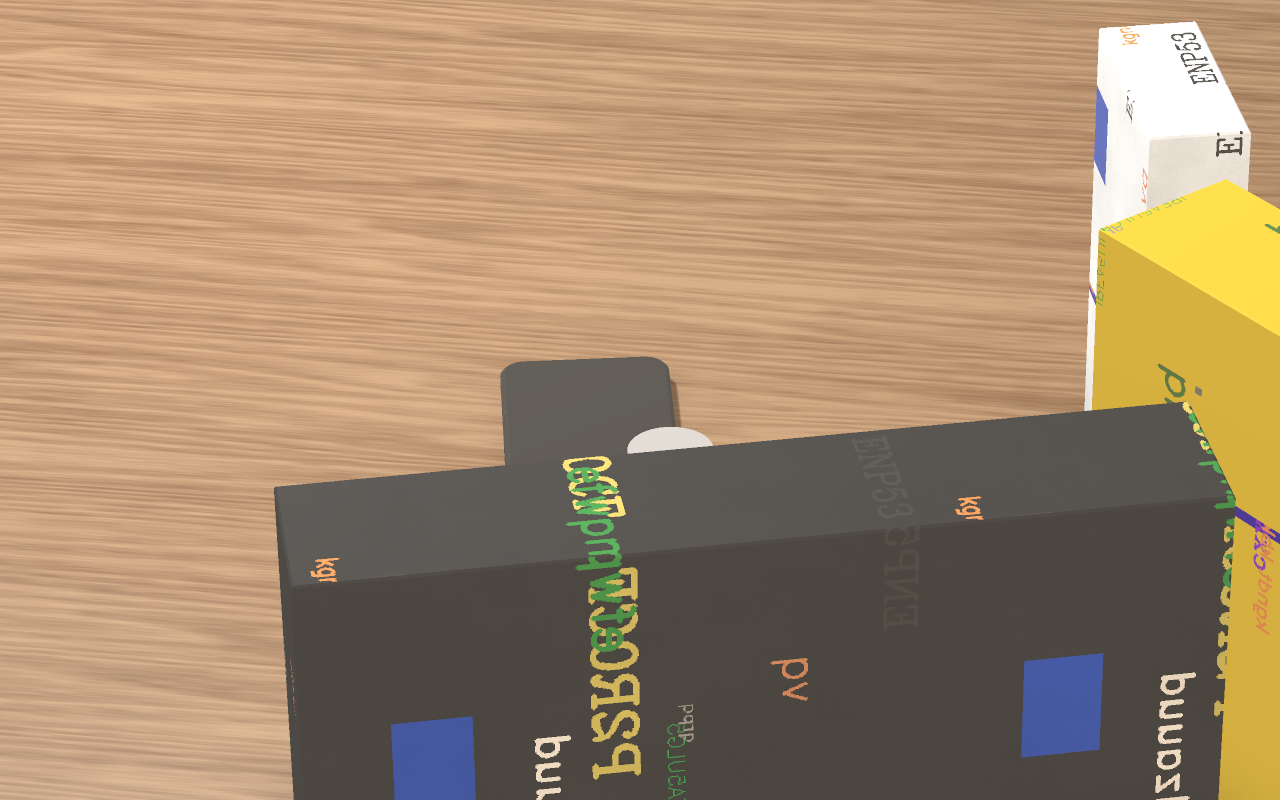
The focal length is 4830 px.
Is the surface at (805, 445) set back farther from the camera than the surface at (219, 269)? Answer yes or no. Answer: no
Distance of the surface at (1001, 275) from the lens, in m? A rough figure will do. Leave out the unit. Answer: 2.0
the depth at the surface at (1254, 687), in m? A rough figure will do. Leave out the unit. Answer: 1.6
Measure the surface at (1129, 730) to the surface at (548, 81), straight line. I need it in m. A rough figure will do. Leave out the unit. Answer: 0.7
